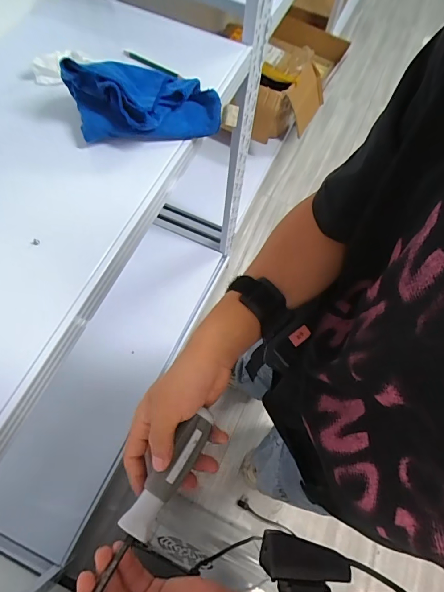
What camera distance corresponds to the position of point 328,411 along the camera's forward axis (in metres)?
0.353

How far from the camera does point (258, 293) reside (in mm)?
343

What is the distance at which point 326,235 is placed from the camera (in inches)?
14.22

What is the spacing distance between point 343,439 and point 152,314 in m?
1.064

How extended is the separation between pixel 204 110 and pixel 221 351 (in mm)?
421

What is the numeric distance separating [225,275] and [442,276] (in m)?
1.256

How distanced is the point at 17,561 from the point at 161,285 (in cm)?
88.9

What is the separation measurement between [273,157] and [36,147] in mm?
1240

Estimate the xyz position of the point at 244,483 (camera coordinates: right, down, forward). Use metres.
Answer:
(0.073, 0.619, 1.189)

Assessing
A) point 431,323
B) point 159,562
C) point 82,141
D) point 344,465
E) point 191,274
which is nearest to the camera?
point 431,323

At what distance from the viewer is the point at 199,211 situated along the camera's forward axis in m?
1.792

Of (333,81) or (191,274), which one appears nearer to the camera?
(191,274)

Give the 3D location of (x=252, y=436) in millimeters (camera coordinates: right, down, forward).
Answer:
(106, 489, 1252)

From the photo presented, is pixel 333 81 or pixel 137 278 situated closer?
pixel 137 278

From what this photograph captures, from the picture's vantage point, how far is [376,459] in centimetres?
28.9

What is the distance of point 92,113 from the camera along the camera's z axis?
0.540 m

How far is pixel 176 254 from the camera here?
132.4 cm

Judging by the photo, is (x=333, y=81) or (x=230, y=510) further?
(x=333, y=81)

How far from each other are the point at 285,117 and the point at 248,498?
150.6cm

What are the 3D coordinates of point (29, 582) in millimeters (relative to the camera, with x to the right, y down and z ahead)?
(-483, 719, 903)

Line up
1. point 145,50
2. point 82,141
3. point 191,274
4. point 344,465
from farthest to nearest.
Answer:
point 191,274, point 145,50, point 82,141, point 344,465

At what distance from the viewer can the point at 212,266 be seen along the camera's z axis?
140.0 centimetres

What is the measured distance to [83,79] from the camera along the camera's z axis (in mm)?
509
